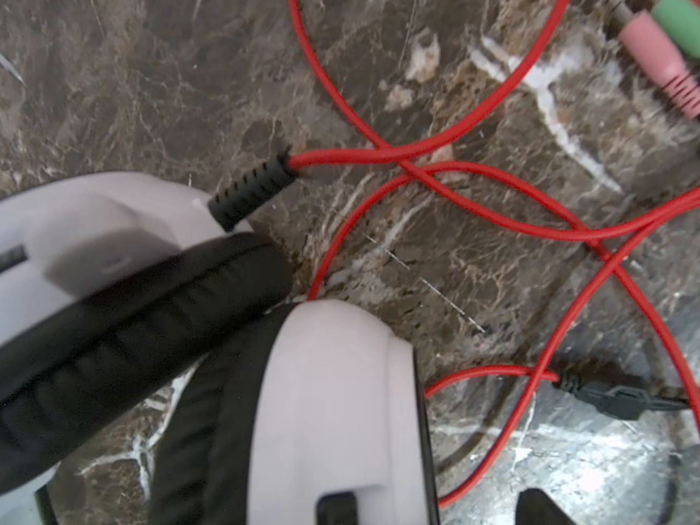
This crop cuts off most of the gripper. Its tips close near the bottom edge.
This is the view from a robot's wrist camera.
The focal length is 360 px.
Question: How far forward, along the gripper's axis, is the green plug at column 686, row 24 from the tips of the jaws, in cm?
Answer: 7.1 centimeters.

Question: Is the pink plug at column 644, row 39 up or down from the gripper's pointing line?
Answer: Up.

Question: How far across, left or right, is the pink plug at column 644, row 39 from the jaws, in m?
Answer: Right 0.085 meters.

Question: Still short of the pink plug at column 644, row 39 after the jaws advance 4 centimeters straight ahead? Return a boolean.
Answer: True

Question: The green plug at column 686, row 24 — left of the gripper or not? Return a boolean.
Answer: False

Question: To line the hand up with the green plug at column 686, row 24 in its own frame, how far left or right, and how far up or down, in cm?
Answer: Right 9.5 centimeters, up 11.0 centimeters.

